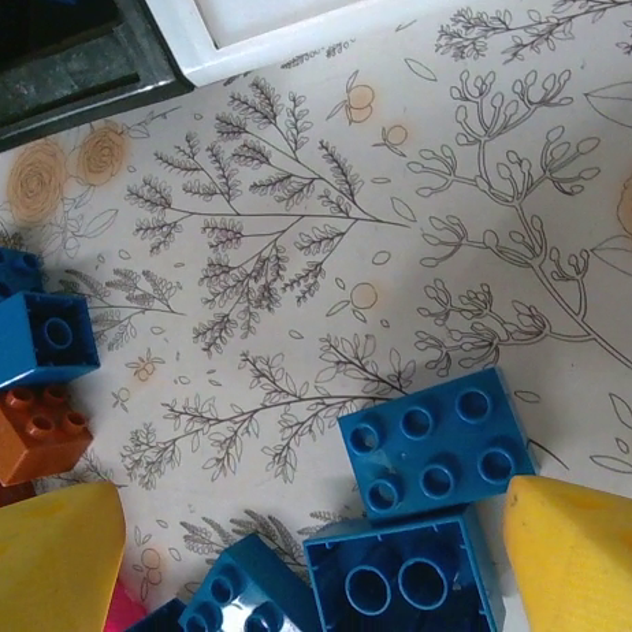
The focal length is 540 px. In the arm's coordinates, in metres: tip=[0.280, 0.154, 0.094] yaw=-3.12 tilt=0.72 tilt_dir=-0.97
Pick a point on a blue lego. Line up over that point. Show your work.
Blue lego: at (251, 591)
Spot straight below the gripper: (407, 460)
Error right in the image: about -0.052 m
Error up in the image: about -0.043 m
Image right, in the arm's axes = (cos(yaw), sin(yaw)) = (cos(-3.12), sin(-3.12)) = (-1.000, -0.022)
Image up, in the arm's axes = (-sin(yaw), cos(yaw)) = (0.022, -1.000)
Move = error right * image right + error up * image up = -0.052 * (-1.000, -0.022) + (-0.043) * (0.022, -1.000) = (0.051, 0.044) m
Target = tip + move = (0.280, 0.154) + (0.051, 0.044) = (0.331, 0.198) m
Distance to move = sqrt(0.051^2 + 0.044^2) = 0.067 m
Lined up before moving (within 0.02 m)? 0.067 >= 0.02, so no
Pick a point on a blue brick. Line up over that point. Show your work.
Blue brick: at (435, 448)
Spot straight below the gripper: (407, 460)
Error right in the image: about 0.008 m
Error up in the image: about 0.004 m
Image right, in the arm's axes = (cos(yaw), sin(yaw)) = (cos(-3.12), sin(-3.12)) = (-1.000, -0.022)
Image up, in the arm's axes = (-sin(yaw), cos(yaw)) = (0.022, -1.000)
Move = error right * image right + error up * image up = 0.008 * (-1.000, -0.022) + 0.004 * (0.022, -1.000) = (-0.008, -0.004) m
Target = tip + move = (0.280, 0.154) + (-0.008, -0.004) = (0.272, 0.150) m
Distance to move = sqrt((-0.008)^2 + (-0.004)^2) = 0.009 m
Lined up before moving (within 0.02 m)? 0.009 < 0.02, so yes
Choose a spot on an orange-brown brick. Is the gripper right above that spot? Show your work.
Orange-brown brick: at (28, 432)
Spot straight below the gripper: (407, 460)
Error right in the image: about -0.142 m
Error up in the image: about 0.004 m
Image right, in the arm's axes = (cos(yaw), sin(yaw)) = (cos(-3.12), sin(-3.12)) = (-1.000, -0.022)
Image up, in the arm's axes = (-sin(yaw), cos(yaw)) = (0.022, -1.000)
Move = error right * image right + error up * image up = -0.142 * (-1.000, -0.022) + 0.004 * (0.022, -1.000) = (0.142, -0.001) m
Target = tip + move = (0.280, 0.154) + (0.142, -0.001) = (0.422, 0.153) m
Distance to move = sqrt(0.142^2 + (-0.001)^2) = 0.142 m
Lined up (within 0.02 m)? 0.142 >= 0.02, so no
